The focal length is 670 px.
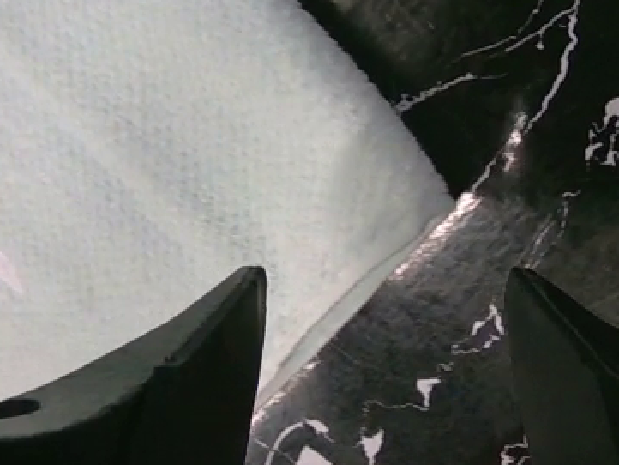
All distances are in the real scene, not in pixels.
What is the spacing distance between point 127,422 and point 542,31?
0.13 meters

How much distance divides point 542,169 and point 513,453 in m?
0.09

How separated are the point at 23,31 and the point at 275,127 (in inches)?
3.74

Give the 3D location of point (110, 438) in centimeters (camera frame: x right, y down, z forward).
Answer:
(-2.0, 2.1, 7.2)

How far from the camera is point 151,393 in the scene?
84 millimetres

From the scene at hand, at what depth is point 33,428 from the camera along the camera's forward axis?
2.61 inches

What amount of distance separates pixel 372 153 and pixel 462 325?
0.06 metres

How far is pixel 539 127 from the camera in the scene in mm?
164

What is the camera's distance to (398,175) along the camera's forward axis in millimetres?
178

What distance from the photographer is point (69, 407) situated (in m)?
0.08

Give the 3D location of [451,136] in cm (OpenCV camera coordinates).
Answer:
(3.8, -2.6, 17.5)

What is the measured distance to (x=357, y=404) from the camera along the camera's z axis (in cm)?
22.7

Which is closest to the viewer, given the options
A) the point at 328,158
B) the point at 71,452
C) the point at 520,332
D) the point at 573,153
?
the point at 71,452

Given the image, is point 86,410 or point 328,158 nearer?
point 86,410

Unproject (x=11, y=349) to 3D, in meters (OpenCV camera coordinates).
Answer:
(-0.118, 0.046, 0.287)

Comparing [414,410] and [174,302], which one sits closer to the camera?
[414,410]

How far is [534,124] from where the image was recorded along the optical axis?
6.46 inches

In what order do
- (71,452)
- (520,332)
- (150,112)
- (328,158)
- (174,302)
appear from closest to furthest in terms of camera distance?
(71,452) < (520,332) < (328,158) < (150,112) < (174,302)

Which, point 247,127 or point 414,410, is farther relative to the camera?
point 414,410

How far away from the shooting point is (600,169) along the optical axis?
0.16 metres

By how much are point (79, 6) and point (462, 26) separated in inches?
4.69

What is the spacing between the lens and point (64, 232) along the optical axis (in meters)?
0.25

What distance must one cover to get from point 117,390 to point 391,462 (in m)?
0.17
